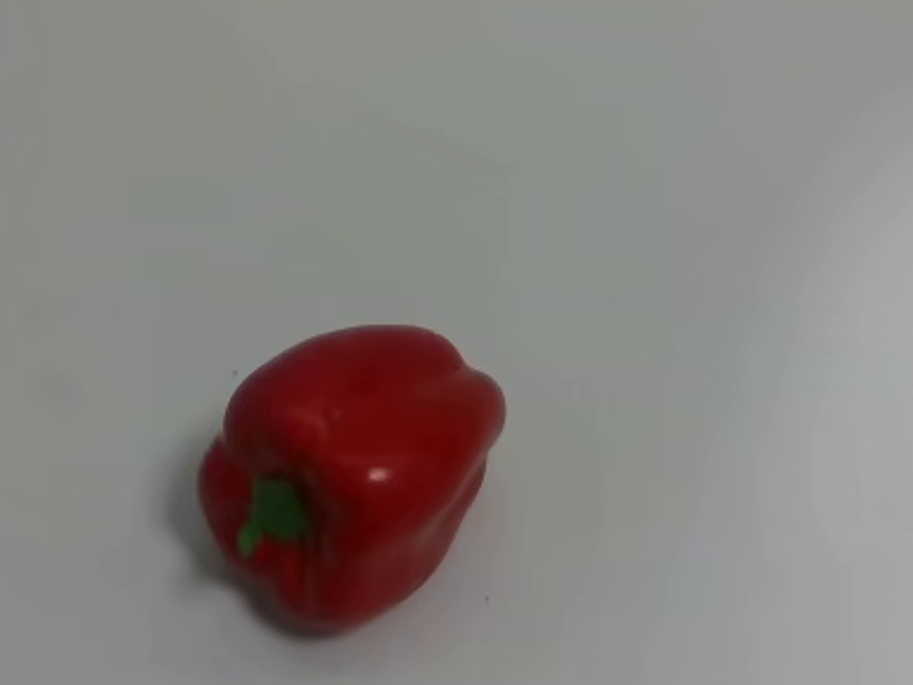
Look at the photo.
Question: What's the red bell pepper at (356, 477)'s width? Answer in cm.
Answer: 8.9 centimetres

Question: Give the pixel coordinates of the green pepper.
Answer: not in frame

